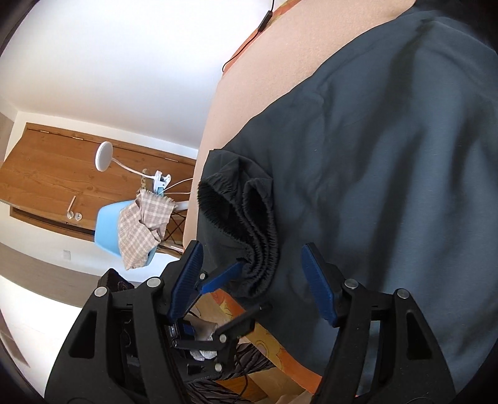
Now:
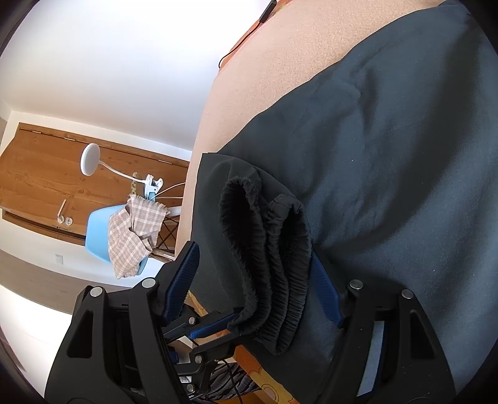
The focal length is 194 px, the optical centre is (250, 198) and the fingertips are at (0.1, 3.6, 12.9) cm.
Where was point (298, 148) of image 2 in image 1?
[281, 143]
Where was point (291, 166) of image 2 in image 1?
[276, 157]
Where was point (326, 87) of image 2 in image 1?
[300, 97]
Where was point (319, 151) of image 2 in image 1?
[295, 145]
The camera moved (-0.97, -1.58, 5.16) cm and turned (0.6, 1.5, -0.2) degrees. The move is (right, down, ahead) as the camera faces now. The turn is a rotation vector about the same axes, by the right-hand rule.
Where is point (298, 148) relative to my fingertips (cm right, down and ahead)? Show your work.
In image 1: (281, 143)
Lens distortion: small
Without the rotation = (281, 143) rotated by (-0.6, -1.5, 0.2) degrees = (276, 145)
Disparity in x = 276 - 298 = -22 px
Pixels from centre = 276 - 250 = 26 px
Depth = (focal length * move right - pixels from centre * move ahead) / disparity = (194 * (-0.97) - 26 * 5.16) / (-22) = (-188.18 - 134.16) / (-22) = -322.34 / (-22) = 14.7 cm
Right of the camera ≈ 3.8 cm
Down from the camera ≈ -4.0 cm
Offset = (right, down, depth) - fingertips = (3.8, -4.0, 14.7) - (0.1, 3.6, 12.9) = (3.7, -7.6, 1.8) cm
Between the fingers? no
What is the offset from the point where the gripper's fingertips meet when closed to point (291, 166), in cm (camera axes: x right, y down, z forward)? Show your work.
In image 1: (276, 157)
Lens distortion: small
Without the rotation = (276, 157) rotated by (-0.6, -1.5, 0.2) degrees = (271, 159)
Disparity in x = 271 - 291 = -20 px
Pixels from centre = 271 - 250 = 21 px
Depth = (focal length * move right - pixels from centre * move ahead) / disparity = (194 * (-0.97) - 21 * 5.16) / (-20) = (-188.18 - 108.36) / (-20) = -296.54 / (-20) = 14.8 cm
Right of the camera = (x - centre x) * depth / focal length = (291 - 250) * 14.8 / 194 = 3.1 cm
Down from the camera = (y - centre y) * depth / focal length = (166 - 198) * 14.8 / 194 = -2.4 cm
Offset = (right, down, depth) - fingertips = (3.1, -2.4, 14.8) - (0.1, 3.6, 12.9) = (3.0, -6.0, 1.9) cm
Between the fingers? no
